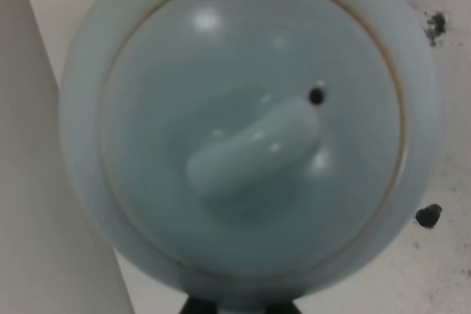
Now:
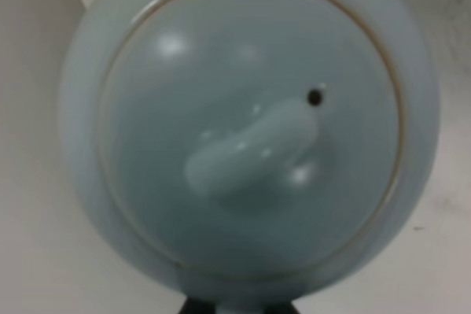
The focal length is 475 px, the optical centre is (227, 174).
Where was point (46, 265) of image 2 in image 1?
out of view
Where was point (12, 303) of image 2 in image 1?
out of view
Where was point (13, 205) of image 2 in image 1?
out of view
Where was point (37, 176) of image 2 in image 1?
out of view
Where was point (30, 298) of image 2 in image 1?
out of view
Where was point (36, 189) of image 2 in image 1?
out of view
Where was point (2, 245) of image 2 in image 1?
out of view
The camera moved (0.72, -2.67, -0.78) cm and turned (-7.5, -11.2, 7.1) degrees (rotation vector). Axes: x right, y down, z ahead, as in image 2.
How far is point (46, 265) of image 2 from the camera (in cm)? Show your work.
In image 1: out of view, so can't triangulate
Depth by eye ≈ 30.9 cm
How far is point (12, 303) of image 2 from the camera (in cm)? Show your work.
In image 1: out of view, so can't triangulate
Depth by eye ≈ 30.7 cm
